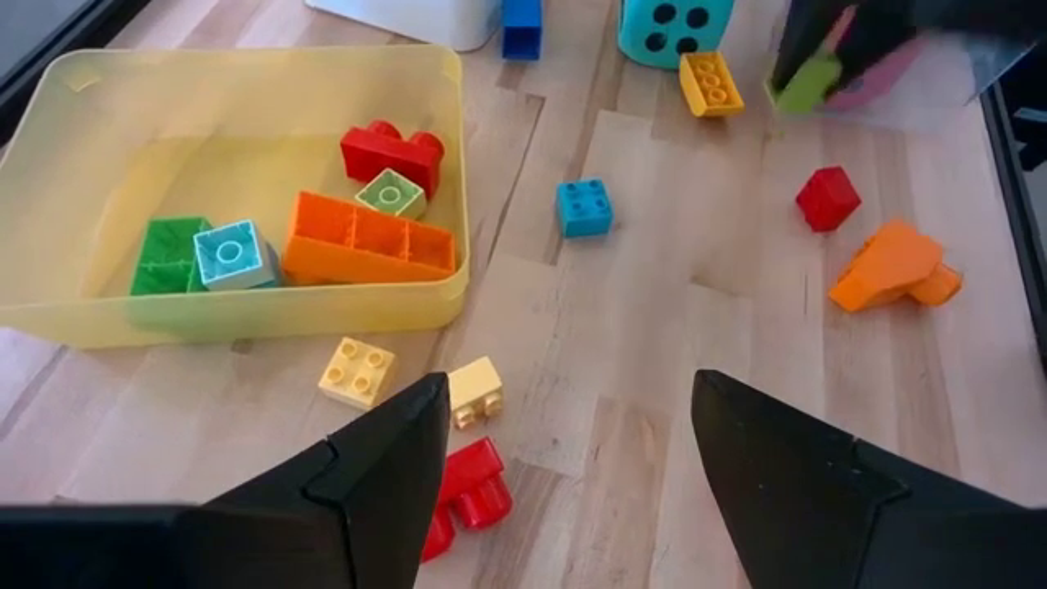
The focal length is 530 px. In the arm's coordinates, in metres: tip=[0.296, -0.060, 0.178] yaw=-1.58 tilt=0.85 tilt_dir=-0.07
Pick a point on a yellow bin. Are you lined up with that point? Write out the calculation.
Yellow bin: pixel (169, 133)
Where the gripper would land, going straight down: (523, 510)
Gap right in the image ≈ -0.260 m
Gap up in the image ≈ 0.256 m
Image right, in the arm's axes = (cos(yaw), sin(yaw)) = (cos(-1.58), sin(-1.58)) = (-0.009, -1.000)
Image up, in the arm's axes = (-sin(yaw), cos(yaw)) = (1.000, -0.009)
Move = gap right × image right + gap up × image up = -0.260 × (-0.009, -1.000) + 0.256 × (1.000, -0.009) = (0.258, 0.258) m
New position = tip + move = (0.296, -0.060) + (0.258, 0.258) = (0.554, 0.198) m
Distance to move = √(0.258² + 0.258²) = 0.365 m
Lined up (within 0.02 m)? 0.365 ≥ 0.02, so no
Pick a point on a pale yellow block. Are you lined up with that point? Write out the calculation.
Pale yellow block: pixel (357, 375)
Where the gripper would land, going straight down: (523, 510)
Gap right in the image ≈ -0.092 m
Gap up in the image ≈ 0.066 m
Image right, in the arm's axes = (cos(yaw), sin(yaw)) = (cos(-1.58), sin(-1.58)) = (-0.009, -1.000)
Image up, in the arm's axes = (-sin(yaw), cos(yaw)) = (1.000, -0.009)
Move = gap right × image right + gap up × image up = -0.092 × (-0.009, -1.000) + 0.066 × (1.000, -0.009) = (0.067, 0.091) m
New position = tip + move = (0.296, -0.060) + (0.067, 0.091) = (0.363, 0.031) m
Distance to move = √(0.067² + 0.091²) = 0.113 m
Lined up (within 0.02 m)? 0.113 ≥ 0.02, so no
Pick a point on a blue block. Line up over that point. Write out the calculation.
Blue block: pixel (583, 203)
Where the gripper would land, going straight down: (523, 510)
Gap right in the image ≈ 0.039 m
Gap up in the image ≈ 0.190 m
Image right, in the arm's axes = (cos(yaw), sin(yaw)) = (cos(-1.58), sin(-1.58)) = (-0.009, -1.000)
Image up, in the arm's axes = (-sin(yaw), cos(yaw)) = (1.000, -0.009)
Move = gap right × image right + gap up × image up = 0.039 × (-0.009, -1.000) + 0.190 × (1.000, -0.009) = (0.190, -0.041) m
New position = tip + move = (0.296, -0.060) + (0.190, -0.041) = (0.486, -0.101) m
Distance to move = √(0.190² + (-0.041)²) = 0.194 m
Lined up before the move (within 0.02 m)? 0.194 ≥ 0.02, so no
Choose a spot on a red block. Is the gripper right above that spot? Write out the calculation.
Red block: pixel (826, 198)
Where the gripper would land, going straight down: (523, 510)
Gap right in the image ≈ 0.207 m
Gap up in the image ≈ 0.197 m
Image right, in the arm's axes = (cos(yaw), sin(yaw)) = (cos(-1.58), sin(-1.58)) = (-0.009, -1.000)
Image up, in the arm's axes = (-sin(yaw), cos(yaw)) = (1.000, -0.009)
Move = gap right × image right + gap up × image up = 0.207 × (-0.009, -1.000) + 0.197 × (1.000, -0.009) = (0.195, -0.209) m
New position = tip + move = (0.296, -0.060) + (0.195, -0.209) = (0.491, -0.269) m
Distance to move = √(0.195² + (-0.209)²) = 0.286 m
Lined up (within 0.02 m)? 0.286 ≥ 0.02, so no
